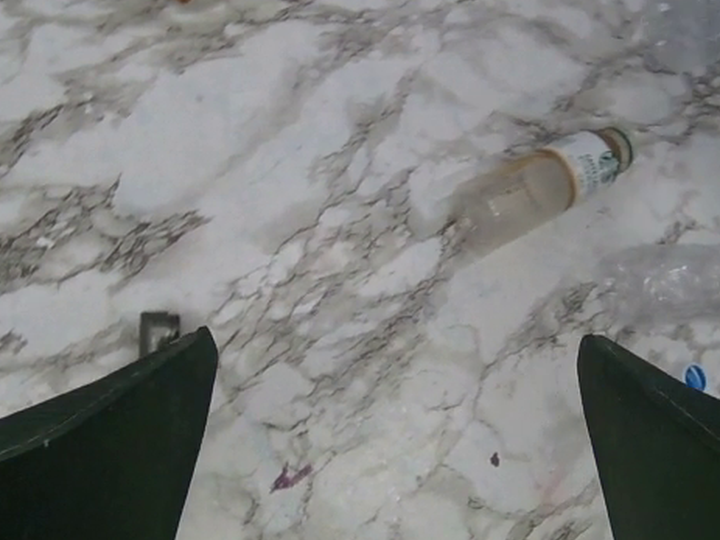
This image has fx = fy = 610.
[INFO] claw tip to the bottle near (x=540, y=184) distance: 34 cm.
